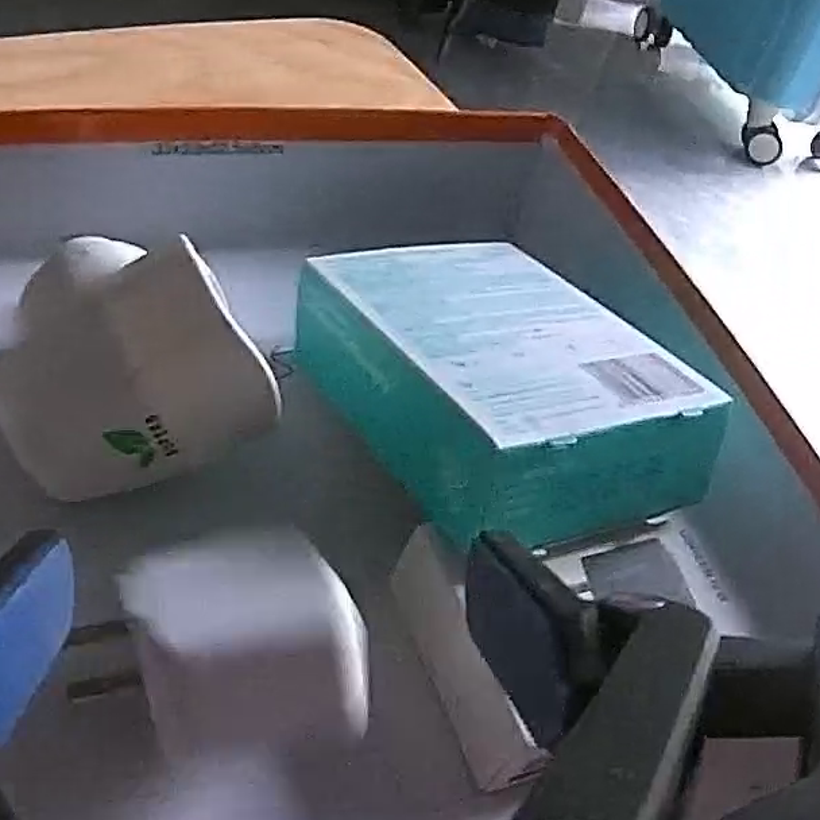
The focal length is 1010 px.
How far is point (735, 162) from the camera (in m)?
1.237
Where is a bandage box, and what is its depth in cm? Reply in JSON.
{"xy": [506, 381], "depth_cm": 20.9}
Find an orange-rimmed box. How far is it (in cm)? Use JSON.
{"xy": [602, 247], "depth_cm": 29.2}
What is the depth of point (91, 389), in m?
0.203
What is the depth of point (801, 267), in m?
1.097
